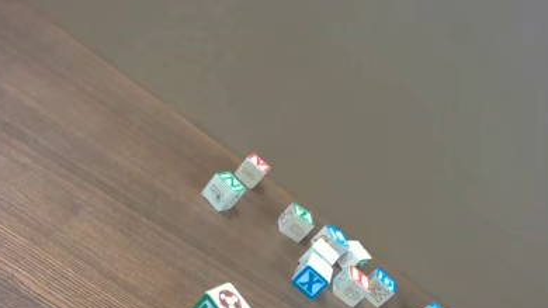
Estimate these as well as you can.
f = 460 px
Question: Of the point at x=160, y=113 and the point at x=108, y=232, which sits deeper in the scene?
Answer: the point at x=160, y=113

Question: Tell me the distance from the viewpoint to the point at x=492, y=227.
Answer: 64cm

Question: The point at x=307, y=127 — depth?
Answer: 61cm

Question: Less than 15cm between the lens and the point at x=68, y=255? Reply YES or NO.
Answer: NO

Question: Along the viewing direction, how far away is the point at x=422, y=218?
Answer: 65cm

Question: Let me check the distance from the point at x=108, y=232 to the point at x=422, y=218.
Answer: 45cm

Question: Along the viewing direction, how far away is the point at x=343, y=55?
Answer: 57cm

